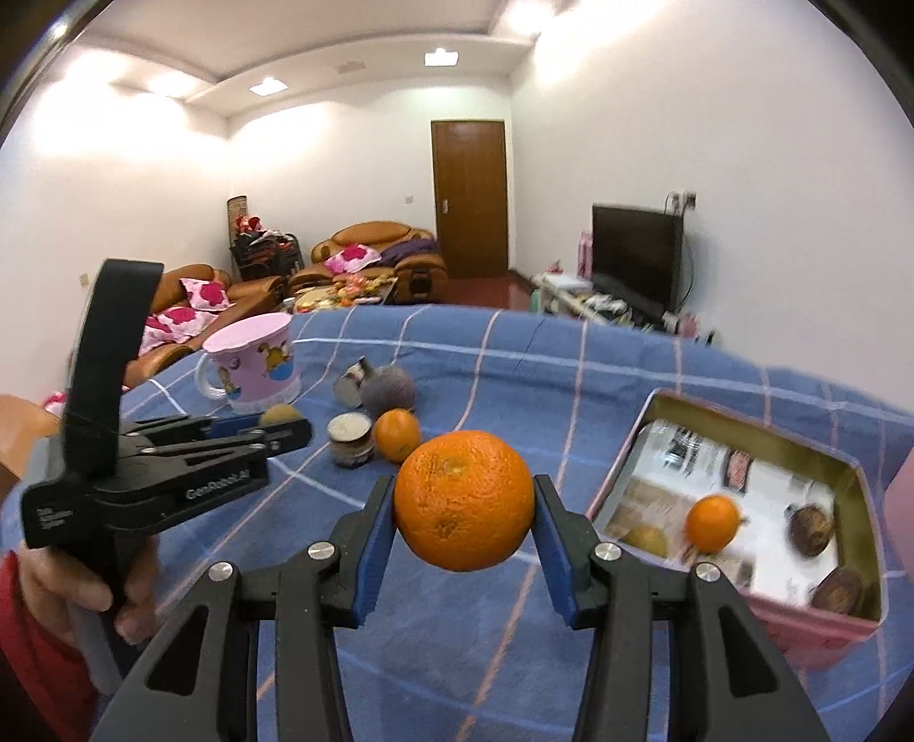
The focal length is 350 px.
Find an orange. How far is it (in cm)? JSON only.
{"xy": [464, 488], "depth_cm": 9.4}
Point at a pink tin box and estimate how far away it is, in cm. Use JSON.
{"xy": [680, 431], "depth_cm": 23.4}
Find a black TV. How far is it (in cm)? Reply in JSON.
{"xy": [636, 243], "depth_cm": 144.0}
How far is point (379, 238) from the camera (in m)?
3.475
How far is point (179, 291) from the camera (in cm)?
218.2
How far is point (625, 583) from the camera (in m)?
0.060
